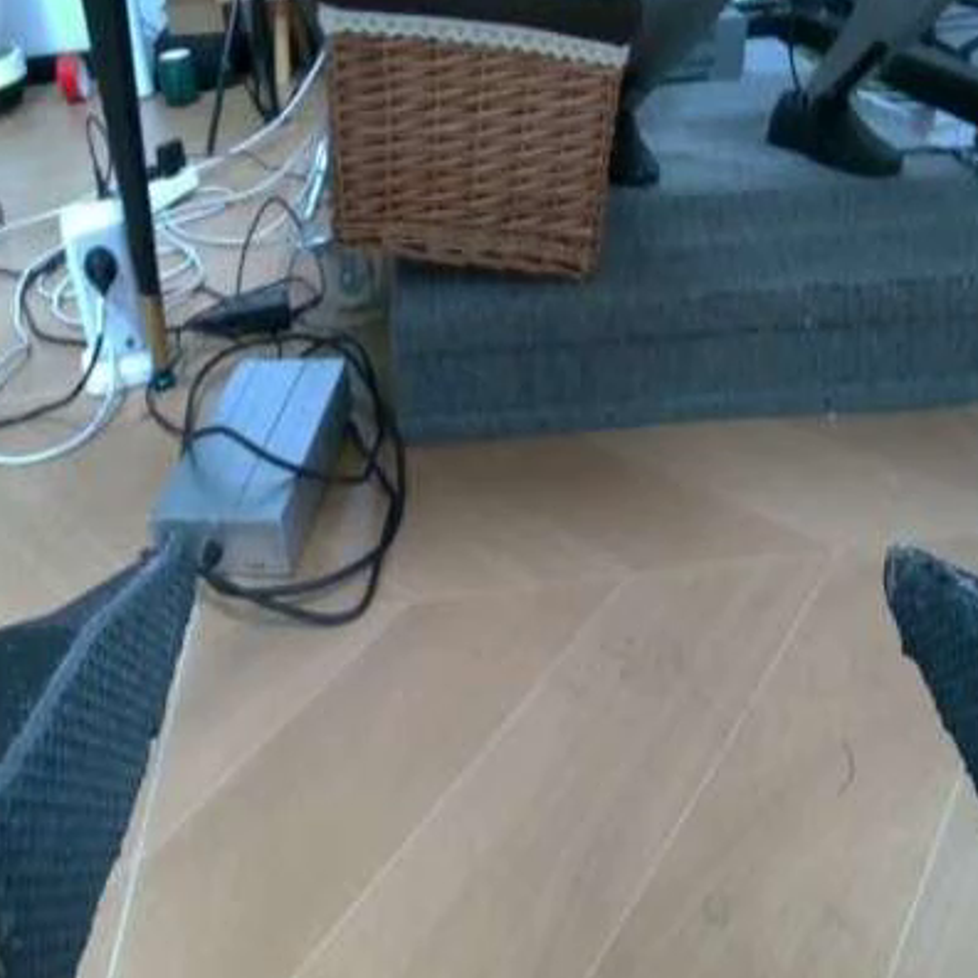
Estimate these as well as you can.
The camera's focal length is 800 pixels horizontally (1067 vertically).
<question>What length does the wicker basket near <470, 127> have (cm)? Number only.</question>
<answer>28.4</answer>
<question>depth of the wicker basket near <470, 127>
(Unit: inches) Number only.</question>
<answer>32.1</answer>
